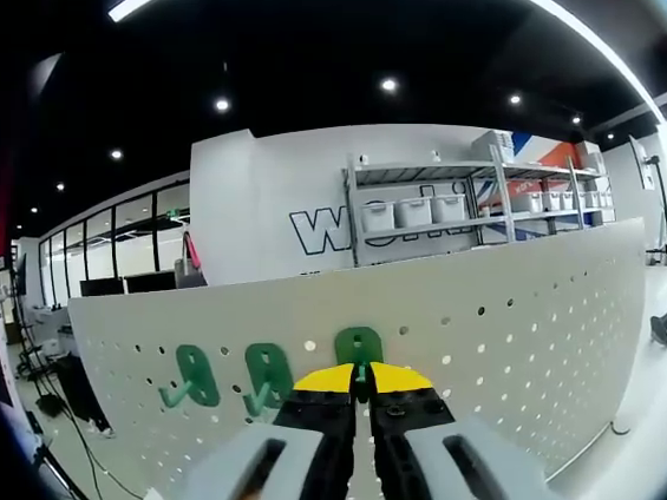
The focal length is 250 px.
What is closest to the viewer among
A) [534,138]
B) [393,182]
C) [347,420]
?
[347,420]

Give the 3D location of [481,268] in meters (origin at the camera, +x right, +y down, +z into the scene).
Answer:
(0.088, 0.011, 0.130)

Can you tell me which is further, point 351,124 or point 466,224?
point 351,124

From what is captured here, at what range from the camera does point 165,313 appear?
0.127m

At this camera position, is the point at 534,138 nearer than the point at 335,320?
No

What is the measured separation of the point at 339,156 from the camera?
2.587m

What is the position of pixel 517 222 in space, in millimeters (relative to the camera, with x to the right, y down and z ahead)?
(2394, -364, 2607)

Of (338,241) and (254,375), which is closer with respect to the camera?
(254,375)

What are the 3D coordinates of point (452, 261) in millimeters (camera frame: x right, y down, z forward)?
(67, 7, 130)

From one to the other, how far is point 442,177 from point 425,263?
2754 millimetres

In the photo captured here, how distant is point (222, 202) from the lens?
236.4cm

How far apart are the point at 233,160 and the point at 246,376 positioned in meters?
2.679

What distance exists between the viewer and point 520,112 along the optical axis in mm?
2422

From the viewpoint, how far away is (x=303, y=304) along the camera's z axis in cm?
12.9

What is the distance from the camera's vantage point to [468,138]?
2.652m

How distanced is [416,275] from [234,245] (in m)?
2.475

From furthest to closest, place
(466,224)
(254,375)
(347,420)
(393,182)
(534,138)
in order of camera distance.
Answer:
(534,138) > (393,182) > (466,224) > (254,375) > (347,420)

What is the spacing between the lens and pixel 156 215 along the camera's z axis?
3019mm

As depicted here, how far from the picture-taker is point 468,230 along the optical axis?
257.5 centimetres

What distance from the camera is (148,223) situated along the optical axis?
3.011m

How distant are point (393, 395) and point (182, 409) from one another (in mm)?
154

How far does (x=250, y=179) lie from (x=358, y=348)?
102.65 inches

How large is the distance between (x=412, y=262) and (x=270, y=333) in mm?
86
